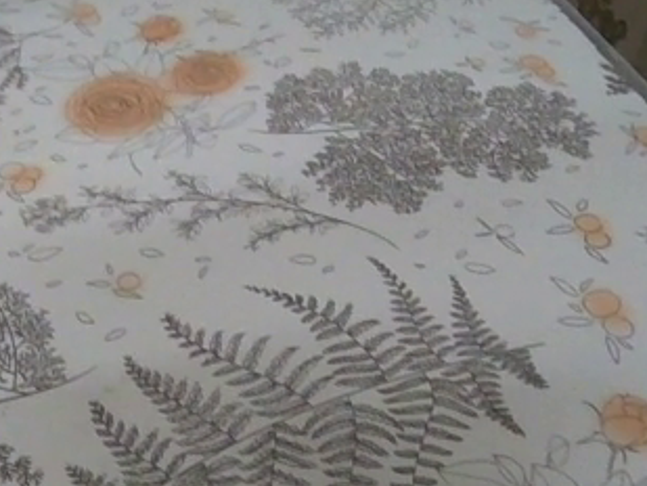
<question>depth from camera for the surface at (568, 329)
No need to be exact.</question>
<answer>27 cm</answer>
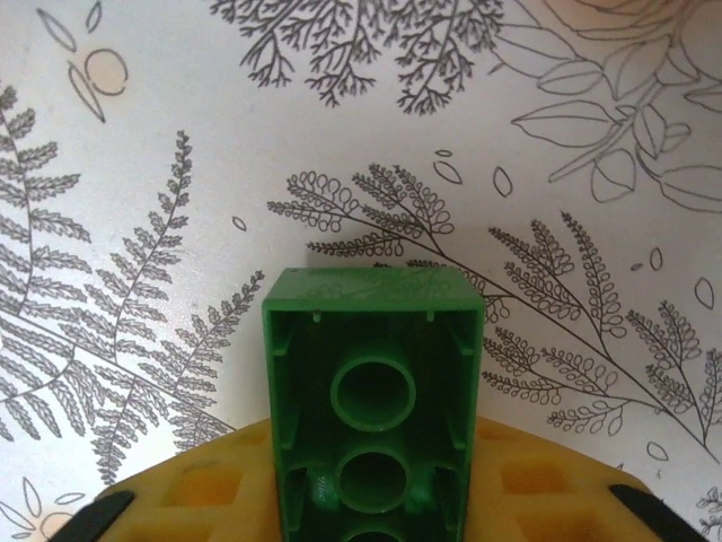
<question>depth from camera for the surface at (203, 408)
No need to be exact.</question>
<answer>9 cm</answer>
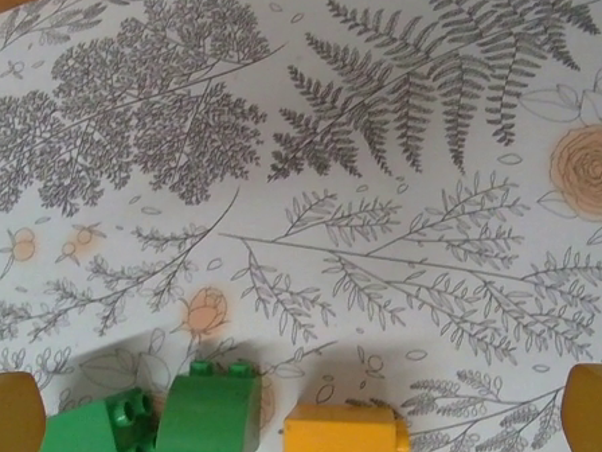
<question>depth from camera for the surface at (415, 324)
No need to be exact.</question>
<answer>21 cm</answer>
